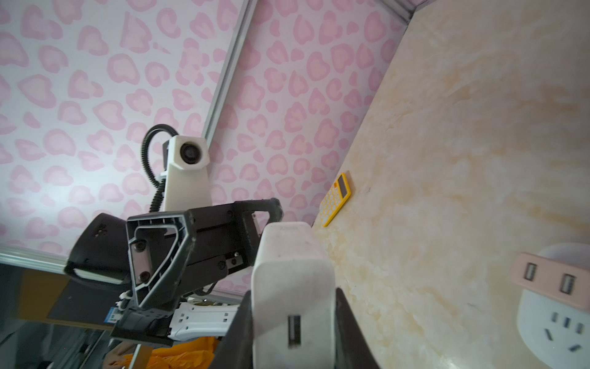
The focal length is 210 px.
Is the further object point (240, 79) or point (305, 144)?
point (305, 144)

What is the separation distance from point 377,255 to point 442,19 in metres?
0.488

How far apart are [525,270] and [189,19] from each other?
0.734m

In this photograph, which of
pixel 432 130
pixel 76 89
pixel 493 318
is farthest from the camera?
pixel 76 89

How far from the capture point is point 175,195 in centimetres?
20.3

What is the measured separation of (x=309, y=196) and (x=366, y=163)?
0.264 metres

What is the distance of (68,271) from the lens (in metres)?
0.215

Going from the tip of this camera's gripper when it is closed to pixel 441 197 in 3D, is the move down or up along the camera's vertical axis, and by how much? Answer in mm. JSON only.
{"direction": "up", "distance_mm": 33}

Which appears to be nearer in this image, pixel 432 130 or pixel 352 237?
pixel 432 130

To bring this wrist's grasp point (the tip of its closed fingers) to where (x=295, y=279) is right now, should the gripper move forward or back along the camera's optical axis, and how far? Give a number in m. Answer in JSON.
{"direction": "back", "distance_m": 0.018}

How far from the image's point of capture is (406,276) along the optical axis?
33.1cm

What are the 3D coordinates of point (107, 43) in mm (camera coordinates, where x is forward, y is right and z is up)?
(508, -458, 329)

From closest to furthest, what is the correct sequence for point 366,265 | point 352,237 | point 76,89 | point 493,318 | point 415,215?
point 493,318 < point 415,215 < point 366,265 < point 352,237 < point 76,89

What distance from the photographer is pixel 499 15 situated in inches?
12.95

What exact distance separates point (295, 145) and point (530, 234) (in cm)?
54.1

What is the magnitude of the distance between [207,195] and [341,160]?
567mm

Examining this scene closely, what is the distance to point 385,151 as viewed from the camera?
0.470 metres

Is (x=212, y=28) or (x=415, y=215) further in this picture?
(x=212, y=28)

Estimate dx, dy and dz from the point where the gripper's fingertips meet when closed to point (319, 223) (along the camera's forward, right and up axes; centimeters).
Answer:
(54.9, 8.3, -6.1)

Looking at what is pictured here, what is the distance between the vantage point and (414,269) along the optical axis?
1.054 ft

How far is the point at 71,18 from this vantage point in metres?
0.482

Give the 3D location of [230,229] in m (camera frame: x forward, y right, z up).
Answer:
(0.220, -0.067, -0.044)

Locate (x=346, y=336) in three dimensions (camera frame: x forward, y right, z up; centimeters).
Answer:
(6.7, 1.7, -4.6)

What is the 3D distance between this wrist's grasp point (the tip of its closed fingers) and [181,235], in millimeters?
84

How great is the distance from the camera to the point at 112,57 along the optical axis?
518mm

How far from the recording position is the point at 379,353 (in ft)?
1.082

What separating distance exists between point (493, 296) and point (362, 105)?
0.570 metres
